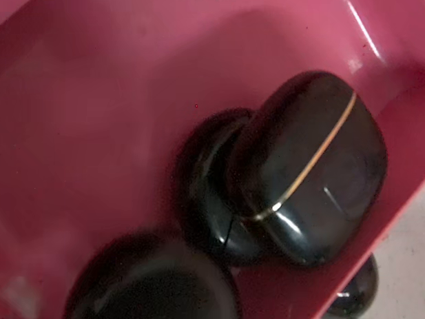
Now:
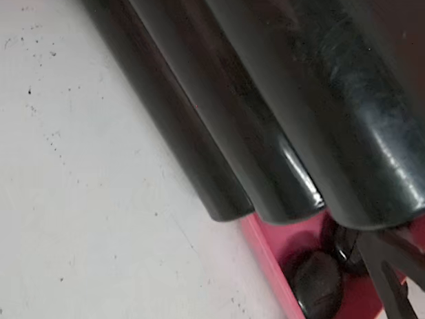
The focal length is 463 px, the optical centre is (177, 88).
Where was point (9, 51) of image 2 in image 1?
out of view
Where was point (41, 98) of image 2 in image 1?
out of view
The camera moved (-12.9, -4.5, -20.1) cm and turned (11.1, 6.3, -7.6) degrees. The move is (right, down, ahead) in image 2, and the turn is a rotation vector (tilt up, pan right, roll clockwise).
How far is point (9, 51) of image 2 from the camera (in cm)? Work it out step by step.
In image 1: out of view, so can't triangulate
Estimated depth ≈ 29.6 cm
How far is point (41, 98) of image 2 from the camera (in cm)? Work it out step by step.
In image 1: out of view, so can't triangulate
Estimated depth ≈ 29.8 cm
